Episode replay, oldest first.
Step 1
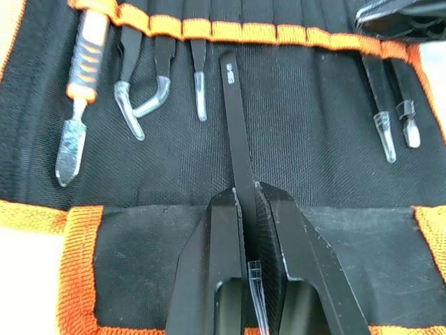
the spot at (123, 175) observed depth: 11 centimeters
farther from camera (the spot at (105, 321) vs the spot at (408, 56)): the spot at (408, 56)
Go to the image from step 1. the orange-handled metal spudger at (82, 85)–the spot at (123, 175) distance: 4 centimeters
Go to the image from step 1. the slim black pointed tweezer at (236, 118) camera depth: 12 centimeters
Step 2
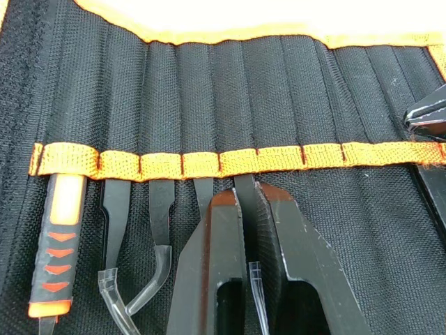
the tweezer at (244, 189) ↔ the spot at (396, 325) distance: 7 centimeters
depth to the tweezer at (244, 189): 10 centimeters
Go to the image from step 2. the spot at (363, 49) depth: 14 centimeters
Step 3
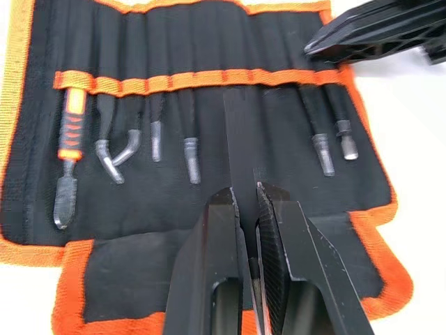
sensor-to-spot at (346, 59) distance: 18 centimeters
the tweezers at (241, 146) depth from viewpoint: 10 centimeters
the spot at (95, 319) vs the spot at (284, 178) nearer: the spot at (95, 319)
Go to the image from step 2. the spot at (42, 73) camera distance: 10 centimeters
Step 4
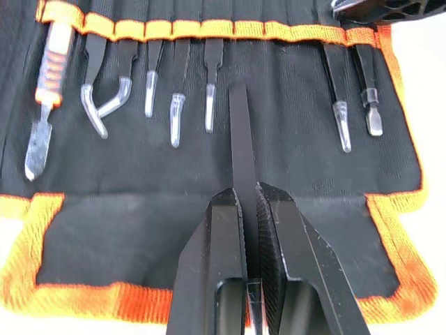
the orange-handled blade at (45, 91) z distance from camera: 13 centimeters
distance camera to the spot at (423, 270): 12 centimeters
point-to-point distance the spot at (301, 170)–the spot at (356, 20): 9 centimeters
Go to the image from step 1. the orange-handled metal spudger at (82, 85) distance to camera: 11 centimeters
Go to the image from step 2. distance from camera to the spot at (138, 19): 13 centimeters
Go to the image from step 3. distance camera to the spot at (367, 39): 16 centimeters
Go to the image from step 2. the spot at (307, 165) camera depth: 11 centimeters
